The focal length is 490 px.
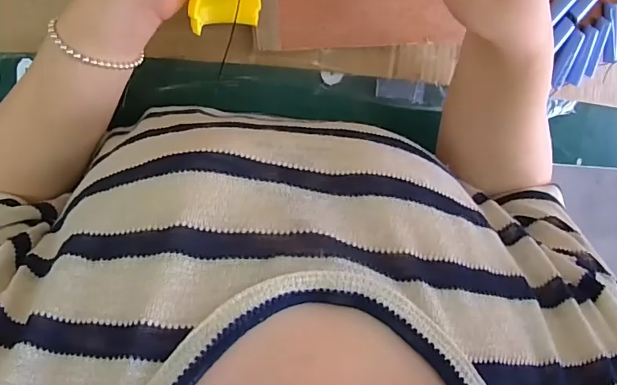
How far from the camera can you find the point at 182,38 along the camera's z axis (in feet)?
1.270

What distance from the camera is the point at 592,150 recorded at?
1.715ft

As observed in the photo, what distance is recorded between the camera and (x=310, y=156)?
10.69 inches

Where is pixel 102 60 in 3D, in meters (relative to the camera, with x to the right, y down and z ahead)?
(-0.121, -0.078, 0.262)

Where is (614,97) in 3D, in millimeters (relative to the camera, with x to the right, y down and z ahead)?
(379, -96, 494)

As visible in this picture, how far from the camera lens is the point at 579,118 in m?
0.495

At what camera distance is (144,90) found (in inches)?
15.62

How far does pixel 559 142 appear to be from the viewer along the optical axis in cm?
49.4

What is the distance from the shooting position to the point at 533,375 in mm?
201

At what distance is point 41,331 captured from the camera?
0.178m

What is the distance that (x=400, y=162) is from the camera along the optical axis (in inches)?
11.01

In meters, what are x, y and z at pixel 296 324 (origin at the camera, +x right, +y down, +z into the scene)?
(-0.003, 0.055, 0.199)

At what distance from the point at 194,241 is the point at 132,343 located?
5.7 centimetres
